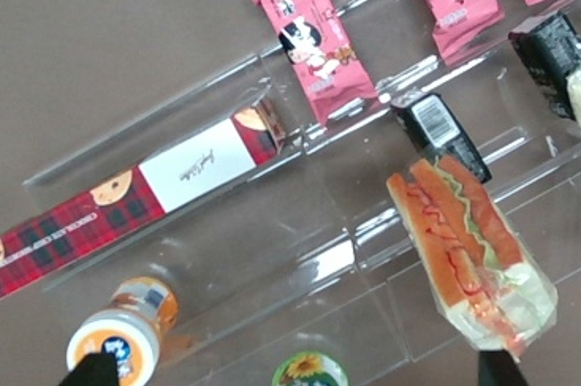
the sandwich at (491, 291) span across (millimetres): 50
the sandwich at (491, 291) estimated length (millimetres): 113
camera-to-sandwich at (491, 291) distance (millimetres): 303
